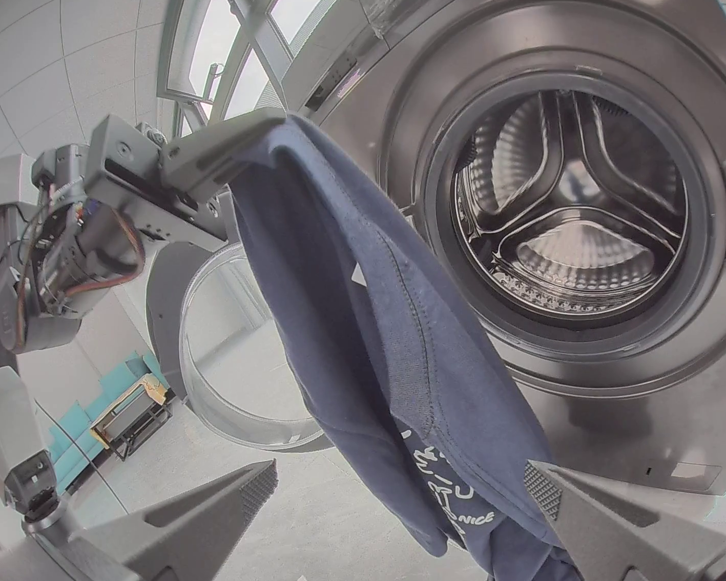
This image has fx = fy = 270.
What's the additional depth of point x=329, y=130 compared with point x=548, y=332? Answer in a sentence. That's about 6.9cm.
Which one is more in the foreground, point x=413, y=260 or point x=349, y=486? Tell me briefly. point x=413, y=260
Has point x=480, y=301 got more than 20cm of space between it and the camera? yes
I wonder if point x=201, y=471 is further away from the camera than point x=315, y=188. yes
